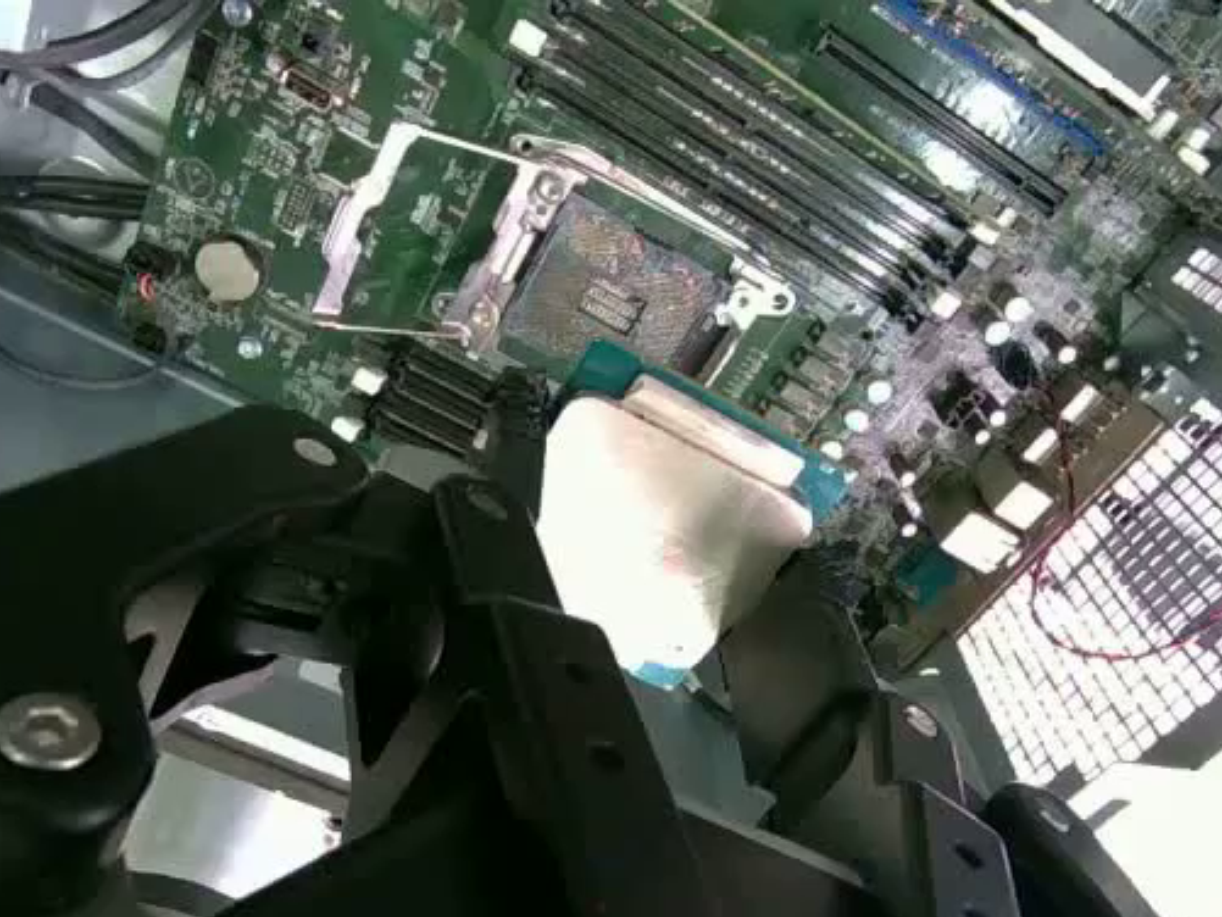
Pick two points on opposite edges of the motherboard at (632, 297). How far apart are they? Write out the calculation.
Actual size ≈ 32.6 cm
Edge pixels: (123, 297), (1118, 297)
Apparent size = 1118 − 123 = 995 px
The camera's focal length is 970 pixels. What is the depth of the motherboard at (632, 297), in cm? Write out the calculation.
Depth = focal length × actual size / apparent size = 970 × 32.6 / 995 = 31.8 cm
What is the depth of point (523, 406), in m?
0.14
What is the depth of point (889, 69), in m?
0.27
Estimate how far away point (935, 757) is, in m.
0.11
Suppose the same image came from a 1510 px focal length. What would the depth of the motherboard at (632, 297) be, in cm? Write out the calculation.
Depth = focal length × actual size / apparent size = 1510 × 32.6 / 995 = 49.5 cm
